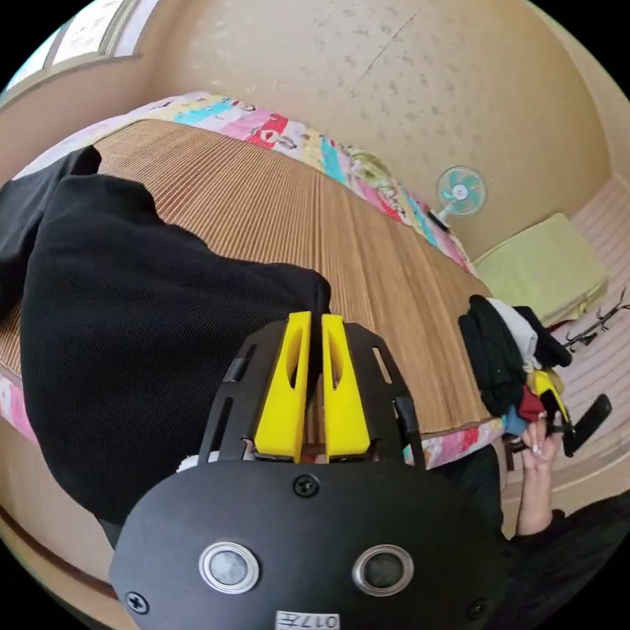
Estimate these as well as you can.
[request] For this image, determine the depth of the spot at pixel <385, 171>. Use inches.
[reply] I'd estimate 45.1 in.
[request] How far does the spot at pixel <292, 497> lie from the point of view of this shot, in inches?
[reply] Roughly 1.7 in.
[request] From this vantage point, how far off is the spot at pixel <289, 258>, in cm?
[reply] I'd estimate 41.7 cm.
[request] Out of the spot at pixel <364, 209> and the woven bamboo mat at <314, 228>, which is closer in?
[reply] The woven bamboo mat at <314, 228> is nearer the lens.
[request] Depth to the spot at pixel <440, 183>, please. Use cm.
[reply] Depth: 124.0 cm.
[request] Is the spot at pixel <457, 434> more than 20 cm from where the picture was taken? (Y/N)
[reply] Y.
